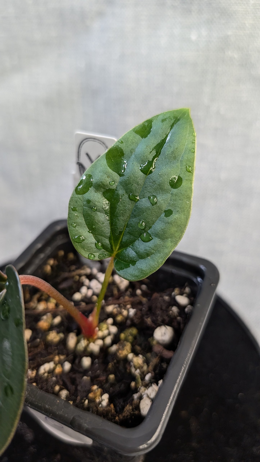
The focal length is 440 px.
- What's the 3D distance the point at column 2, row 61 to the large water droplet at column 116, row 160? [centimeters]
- Roughly 13 centimetres.
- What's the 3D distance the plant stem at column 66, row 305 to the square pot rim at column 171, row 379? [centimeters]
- Roughly 4 centimetres.
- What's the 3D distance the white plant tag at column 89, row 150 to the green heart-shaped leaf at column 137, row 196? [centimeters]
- Roughly 6 centimetres.
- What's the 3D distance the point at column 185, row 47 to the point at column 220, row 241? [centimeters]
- Roughly 11 centimetres.
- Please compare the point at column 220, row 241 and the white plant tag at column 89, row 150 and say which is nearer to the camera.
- The white plant tag at column 89, row 150.
